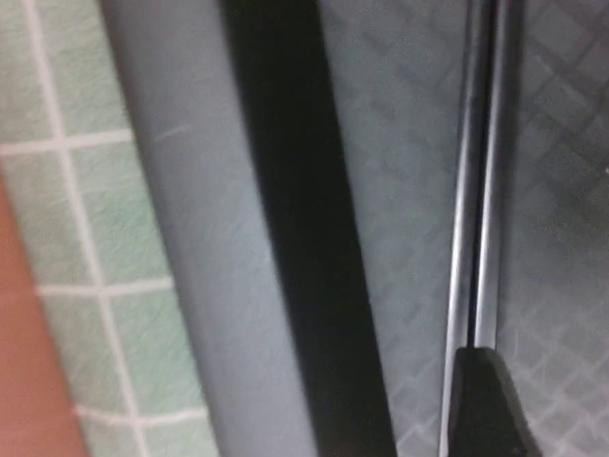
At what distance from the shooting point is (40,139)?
0.537 feet

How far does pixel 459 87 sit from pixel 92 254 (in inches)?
4.12

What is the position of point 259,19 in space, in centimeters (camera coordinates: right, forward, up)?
(-0.9, 12.5, 4.1)

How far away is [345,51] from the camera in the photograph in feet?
0.481

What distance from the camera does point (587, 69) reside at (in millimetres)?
135

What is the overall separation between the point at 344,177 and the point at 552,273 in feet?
0.188

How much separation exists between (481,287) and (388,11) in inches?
2.78

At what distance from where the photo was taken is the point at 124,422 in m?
0.184

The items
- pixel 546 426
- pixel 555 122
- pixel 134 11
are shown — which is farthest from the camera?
pixel 546 426

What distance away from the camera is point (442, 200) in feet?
0.496

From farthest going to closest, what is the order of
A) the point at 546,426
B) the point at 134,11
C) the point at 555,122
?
the point at 546,426, the point at 555,122, the point at 134,11

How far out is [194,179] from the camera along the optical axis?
4.97 inches

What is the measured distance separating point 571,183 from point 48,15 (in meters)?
0.130

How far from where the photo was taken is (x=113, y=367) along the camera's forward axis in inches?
7.07

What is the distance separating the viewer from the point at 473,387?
0.317ft

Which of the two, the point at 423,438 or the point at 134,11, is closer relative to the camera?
the point at 134,11

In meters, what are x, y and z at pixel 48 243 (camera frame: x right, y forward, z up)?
(-0.068, 0.173, -0.004)

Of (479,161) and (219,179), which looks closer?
(219,179)

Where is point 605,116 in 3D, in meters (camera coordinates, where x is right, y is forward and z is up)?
(0.069, 0.137, 0.026)

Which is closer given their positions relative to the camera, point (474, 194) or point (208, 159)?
point (208, 159)

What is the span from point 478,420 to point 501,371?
0.053 ft

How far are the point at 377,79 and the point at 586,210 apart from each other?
5.9 cm

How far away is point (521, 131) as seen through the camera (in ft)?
0.466
